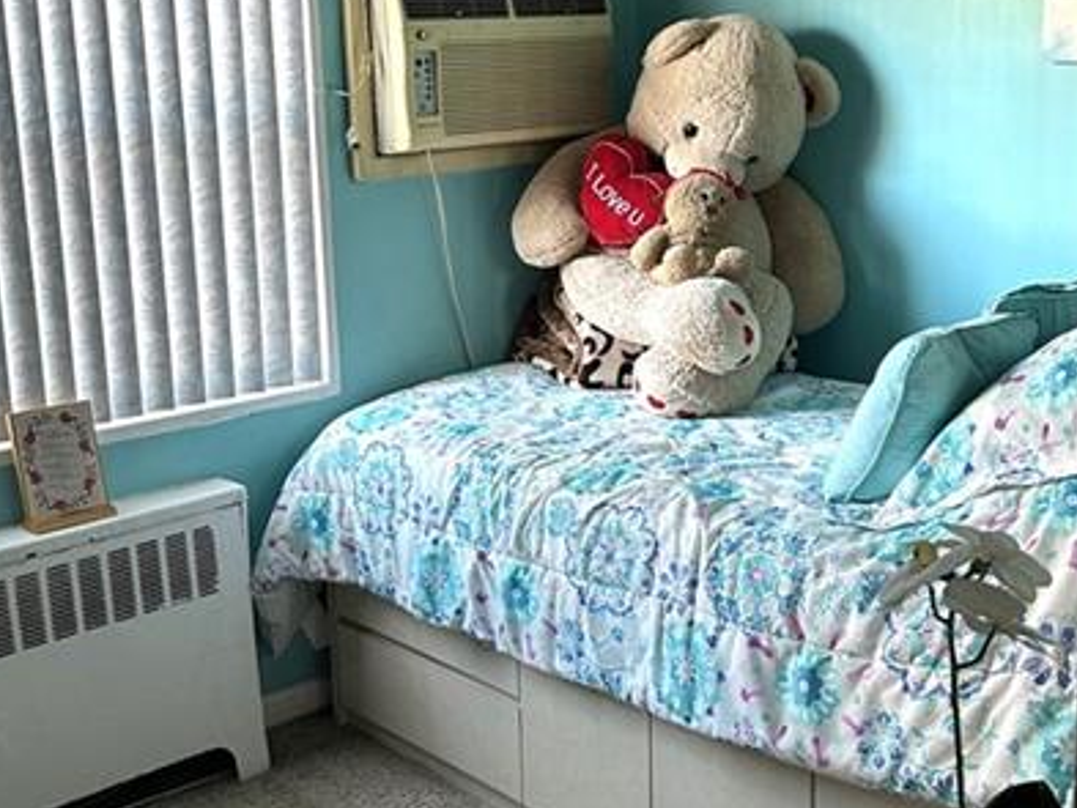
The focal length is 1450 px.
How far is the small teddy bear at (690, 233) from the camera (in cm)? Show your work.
Edges: (722, 175), (657, 282)
Real span: about 27.2 cm
Span in the image = sqrt((722 - 657)^2 + (282 - 175)^2) = 125 px
Depth = focal length * real span / span in the image = 1450 * 27.2 / 125 = 315.5 cm
